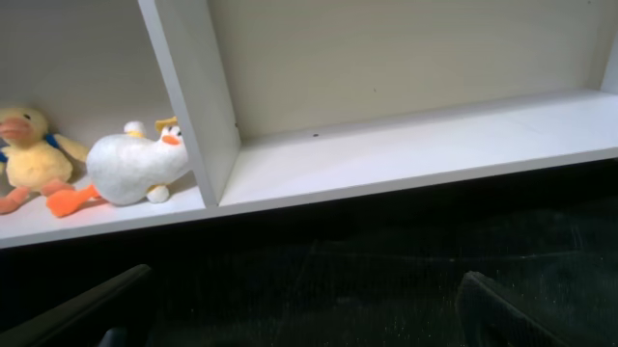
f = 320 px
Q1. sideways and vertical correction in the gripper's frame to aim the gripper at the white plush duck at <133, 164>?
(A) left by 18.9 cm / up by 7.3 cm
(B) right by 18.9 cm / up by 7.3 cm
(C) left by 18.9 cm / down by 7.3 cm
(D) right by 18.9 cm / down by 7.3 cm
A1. C

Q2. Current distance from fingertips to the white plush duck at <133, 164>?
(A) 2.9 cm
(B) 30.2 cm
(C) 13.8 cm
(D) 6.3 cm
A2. B

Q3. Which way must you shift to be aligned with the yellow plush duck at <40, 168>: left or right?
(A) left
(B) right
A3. A

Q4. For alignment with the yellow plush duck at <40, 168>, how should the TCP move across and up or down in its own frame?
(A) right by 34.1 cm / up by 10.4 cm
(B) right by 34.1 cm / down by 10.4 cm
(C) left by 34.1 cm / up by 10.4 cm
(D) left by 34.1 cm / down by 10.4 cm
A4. D

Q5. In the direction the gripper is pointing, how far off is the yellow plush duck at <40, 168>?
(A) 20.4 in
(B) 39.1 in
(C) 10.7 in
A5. C

